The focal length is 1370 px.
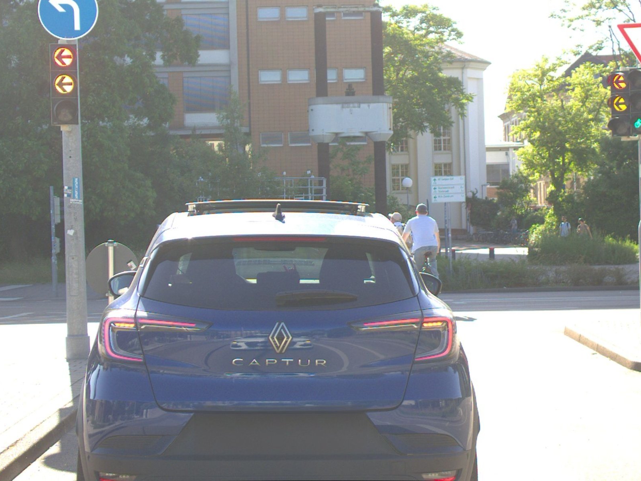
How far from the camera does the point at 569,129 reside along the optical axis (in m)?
75.8

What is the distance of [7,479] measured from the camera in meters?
7.56

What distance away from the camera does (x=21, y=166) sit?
5077 centimetres

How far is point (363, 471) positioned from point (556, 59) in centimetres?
6803

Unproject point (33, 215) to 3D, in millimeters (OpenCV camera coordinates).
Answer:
(-11922, -1051, 57109)

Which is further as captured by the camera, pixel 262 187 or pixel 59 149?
pixel 59 149

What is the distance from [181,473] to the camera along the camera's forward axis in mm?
5754

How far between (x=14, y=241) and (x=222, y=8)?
27077mm

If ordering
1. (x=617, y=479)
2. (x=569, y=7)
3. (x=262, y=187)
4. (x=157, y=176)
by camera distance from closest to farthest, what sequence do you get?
1. (x=617, y=479)
2. (x=262, y=187)
3. (x=157, y=176)
4. (x=569, y=7)

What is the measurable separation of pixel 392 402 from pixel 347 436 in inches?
11.5

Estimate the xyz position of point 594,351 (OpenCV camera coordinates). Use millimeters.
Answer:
(3101, 1246, 15511)

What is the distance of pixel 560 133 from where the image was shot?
75.5 meters

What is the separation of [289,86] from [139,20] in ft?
80.5

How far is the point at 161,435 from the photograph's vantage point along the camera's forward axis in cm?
565

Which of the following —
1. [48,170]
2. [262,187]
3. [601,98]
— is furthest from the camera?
[601,98]

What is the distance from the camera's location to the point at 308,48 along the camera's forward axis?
79.5m

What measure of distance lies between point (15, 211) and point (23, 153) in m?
6.68

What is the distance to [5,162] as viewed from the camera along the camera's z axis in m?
50.9

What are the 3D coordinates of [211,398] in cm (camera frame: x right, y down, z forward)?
(-45, 65, 569)

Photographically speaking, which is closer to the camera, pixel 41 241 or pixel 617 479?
pixel 617 479

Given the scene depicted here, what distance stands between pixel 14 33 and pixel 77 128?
17.1 feet

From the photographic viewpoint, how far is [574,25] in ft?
234

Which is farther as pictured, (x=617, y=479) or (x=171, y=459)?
(x=617, y=479)
